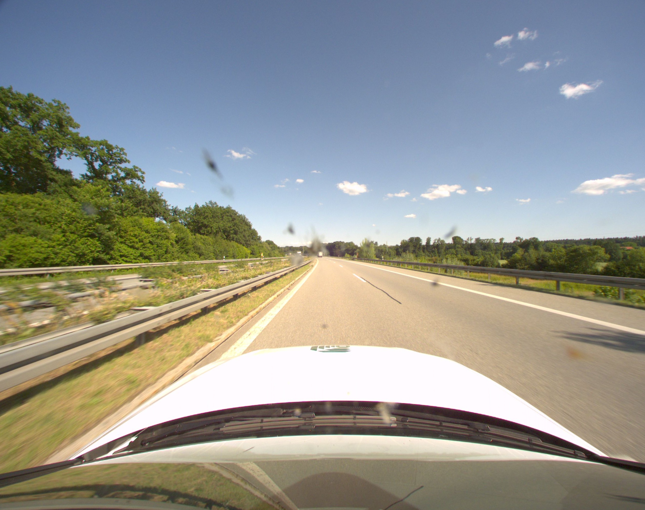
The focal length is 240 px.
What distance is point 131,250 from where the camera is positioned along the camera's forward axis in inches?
872

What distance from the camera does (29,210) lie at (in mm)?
15620

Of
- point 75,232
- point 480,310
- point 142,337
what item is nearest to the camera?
point 142,337

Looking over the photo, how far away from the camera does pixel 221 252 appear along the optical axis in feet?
134

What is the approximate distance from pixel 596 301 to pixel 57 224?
98.2 ft

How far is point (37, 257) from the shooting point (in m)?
14.8

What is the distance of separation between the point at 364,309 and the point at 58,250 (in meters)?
21.0

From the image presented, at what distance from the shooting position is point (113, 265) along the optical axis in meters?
20.5

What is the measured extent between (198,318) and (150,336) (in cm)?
128

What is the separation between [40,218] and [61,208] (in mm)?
1629

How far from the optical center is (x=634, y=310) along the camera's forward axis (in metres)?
5.99

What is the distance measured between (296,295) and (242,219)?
69.7 metres

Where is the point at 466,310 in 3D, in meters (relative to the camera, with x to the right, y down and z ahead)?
(3.65, 1.47, 6.29)

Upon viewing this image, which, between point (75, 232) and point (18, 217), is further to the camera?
point (75, 232)

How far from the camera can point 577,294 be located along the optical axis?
8.13 metres

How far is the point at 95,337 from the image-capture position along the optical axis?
8.75 ft

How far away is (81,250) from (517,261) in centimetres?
9629

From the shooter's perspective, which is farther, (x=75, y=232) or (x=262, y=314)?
(x=75, y=232)

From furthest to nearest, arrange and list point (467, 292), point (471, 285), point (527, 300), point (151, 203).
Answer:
1. point (151, 203)
2. point (471, 285)
3. point (467, 292)
4. point (527, 300)

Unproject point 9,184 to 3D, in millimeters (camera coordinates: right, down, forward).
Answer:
(-42437, -9082, 32245)

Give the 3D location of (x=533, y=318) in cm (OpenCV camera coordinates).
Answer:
(466, 145, 545)

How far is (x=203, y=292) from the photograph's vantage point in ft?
16.0

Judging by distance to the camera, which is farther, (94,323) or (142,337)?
(142,337)
